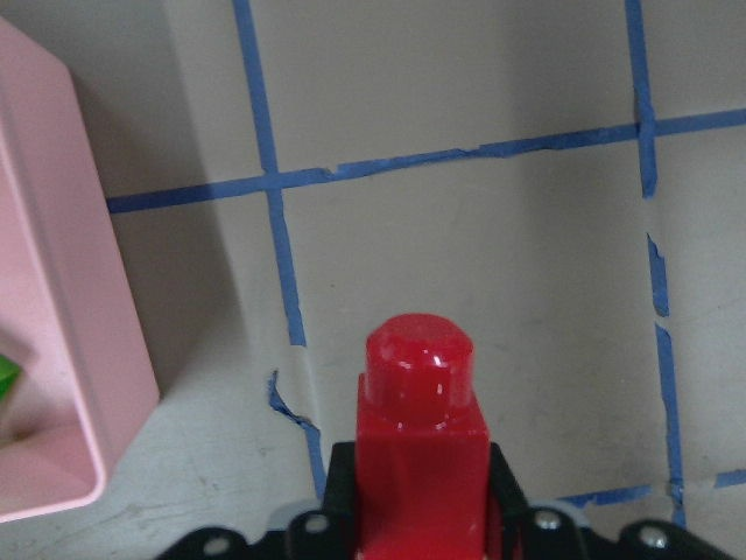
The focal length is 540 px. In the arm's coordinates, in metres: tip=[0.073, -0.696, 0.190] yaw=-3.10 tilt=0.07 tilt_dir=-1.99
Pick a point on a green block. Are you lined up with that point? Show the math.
Green block: at (8, 370)
Spot straight below the gripper: (415, 475)
Offset right in the picture ≈ -0.234 m
Offset up in the picture ≈ 0.000 m
Picture right, in the arm's axes = (cos(yaw), sin(yaw)) = (cos(-3.10), sin(-3.10)) = (-0.999, -0.042)
Picture up, in the arm's axes = (-sin(yaw), cos(yaw)) = (0.042, -0.999)
Move = offset right × picture right + offset up × picture up = -0.234 × (-0.999, -0.042) + 0.000 × (0.042, -0.999) = (0.234, 0.010) m
Goal = tip + move = (0.073, -0.696) + (0.234, 0.010) = (0.307, -0.686) m
Distance to move = √(0.234² + 0.010²) = 0.234 m
Lined up (within 0.02 m)? 0.234 ≥ 0.02, so no
